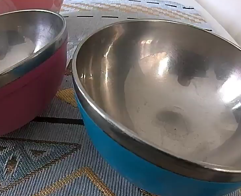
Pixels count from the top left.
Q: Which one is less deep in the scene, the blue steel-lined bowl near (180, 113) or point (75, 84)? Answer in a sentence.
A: Measured from the camera, the closer of the blue steel-lined bowl near (180, 113) and point (75, 84) is point (75, 84).
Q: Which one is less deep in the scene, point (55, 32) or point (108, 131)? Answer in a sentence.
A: Measured from the camera, the closer of point (55, 32) and point (108, 131) is point (108, 131).
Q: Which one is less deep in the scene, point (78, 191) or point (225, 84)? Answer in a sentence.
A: Measured from the camera, the closer of point (78, 191) and point (225, 84) is point (78, 191).
